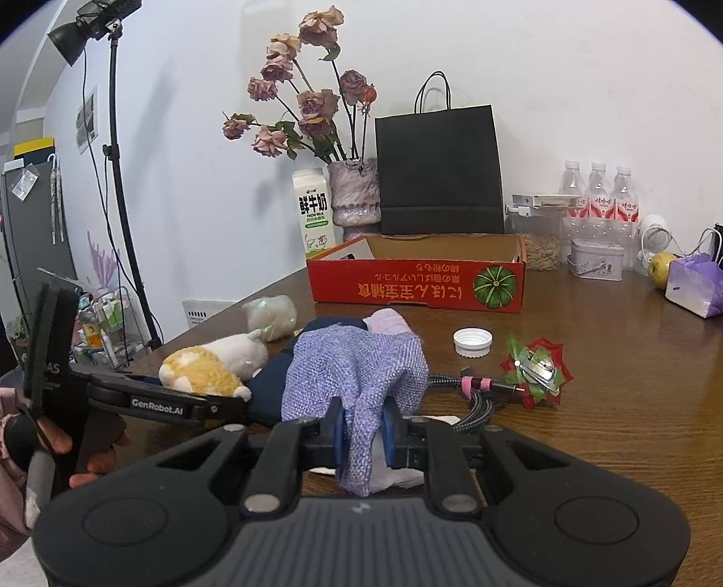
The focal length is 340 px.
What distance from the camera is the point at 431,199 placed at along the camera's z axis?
0.620m

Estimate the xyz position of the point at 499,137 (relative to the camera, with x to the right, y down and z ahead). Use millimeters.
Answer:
(293, -407, 599)

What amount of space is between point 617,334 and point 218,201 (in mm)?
1116

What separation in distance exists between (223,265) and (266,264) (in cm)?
20.7

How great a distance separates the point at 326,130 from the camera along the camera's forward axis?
1.907 ft

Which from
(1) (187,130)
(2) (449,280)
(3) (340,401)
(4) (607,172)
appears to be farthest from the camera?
(1) (187,130)

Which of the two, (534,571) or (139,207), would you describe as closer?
(534,571)

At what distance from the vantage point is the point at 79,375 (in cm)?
15.8

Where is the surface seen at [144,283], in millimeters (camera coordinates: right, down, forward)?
(-1070, -206, 1385)

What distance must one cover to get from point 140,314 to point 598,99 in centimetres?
203.1

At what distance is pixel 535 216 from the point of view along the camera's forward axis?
1.778 ft

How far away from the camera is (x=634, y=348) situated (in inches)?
11.41

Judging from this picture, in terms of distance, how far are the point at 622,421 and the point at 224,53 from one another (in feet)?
4.205

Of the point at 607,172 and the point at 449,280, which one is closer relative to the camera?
the point at 449,280

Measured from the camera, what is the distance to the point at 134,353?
1511 millimetres

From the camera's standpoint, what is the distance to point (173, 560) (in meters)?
0.036

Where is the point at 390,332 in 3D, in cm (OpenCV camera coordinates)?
(2.6, 0.6, 31.4)

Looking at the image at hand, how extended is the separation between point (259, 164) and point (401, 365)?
0.939 meters

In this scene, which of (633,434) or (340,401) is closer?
(340,401)

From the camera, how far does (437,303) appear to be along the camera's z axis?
454 millimetres

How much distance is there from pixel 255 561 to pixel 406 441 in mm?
62

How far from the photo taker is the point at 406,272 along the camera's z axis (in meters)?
0.450

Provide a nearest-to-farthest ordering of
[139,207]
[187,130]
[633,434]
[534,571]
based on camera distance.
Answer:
1. [534,571]
2. [633,434]
3. [187,130]
4. [139,207]
